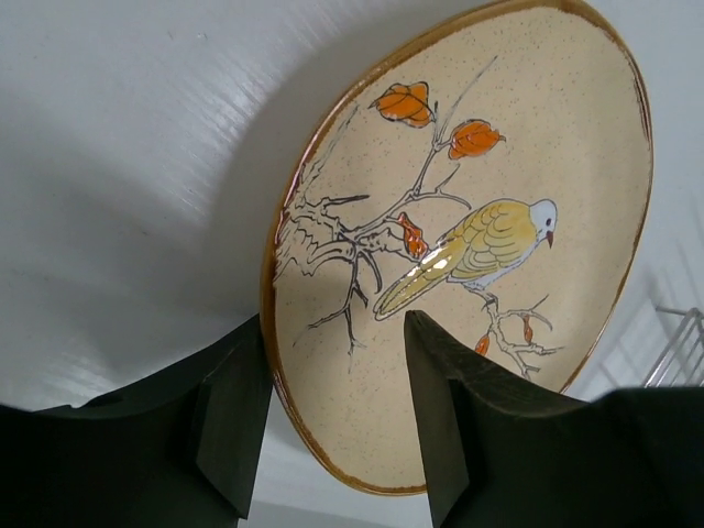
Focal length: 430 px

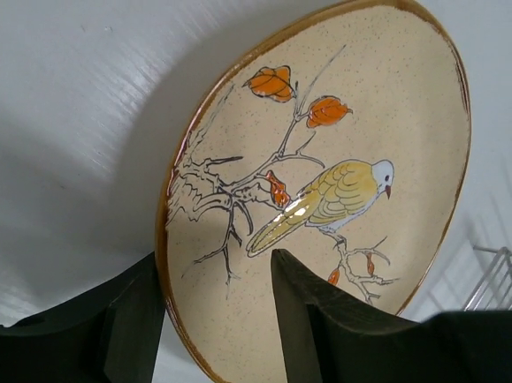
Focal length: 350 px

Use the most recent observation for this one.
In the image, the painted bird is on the right.
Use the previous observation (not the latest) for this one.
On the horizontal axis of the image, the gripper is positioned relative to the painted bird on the left.
